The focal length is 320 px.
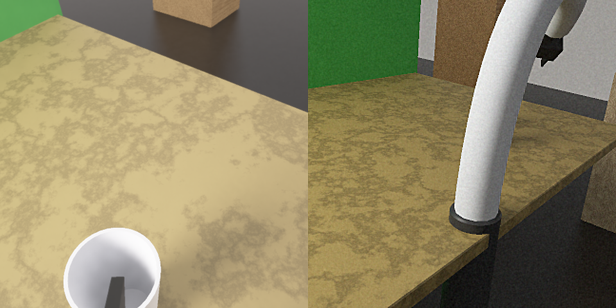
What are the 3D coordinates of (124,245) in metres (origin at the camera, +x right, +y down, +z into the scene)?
(-0.025, 0.078, 0.277)

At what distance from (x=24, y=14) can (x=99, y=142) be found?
44.5cm

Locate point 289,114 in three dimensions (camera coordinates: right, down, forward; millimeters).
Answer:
(204, -59, 488)

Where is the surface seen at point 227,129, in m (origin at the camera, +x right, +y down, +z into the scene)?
(0.109, -0.036, 0.478)

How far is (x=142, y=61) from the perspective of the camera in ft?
2.036

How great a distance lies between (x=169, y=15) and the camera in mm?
2627

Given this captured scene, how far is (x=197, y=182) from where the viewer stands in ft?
1.366

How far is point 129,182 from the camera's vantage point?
0.425 metres

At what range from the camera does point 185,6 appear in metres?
2.473

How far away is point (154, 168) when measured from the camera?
43.8 centimetres

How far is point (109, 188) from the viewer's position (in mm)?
422

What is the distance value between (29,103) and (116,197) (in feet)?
0.869

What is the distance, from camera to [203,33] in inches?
94.12

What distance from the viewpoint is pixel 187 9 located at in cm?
247.8
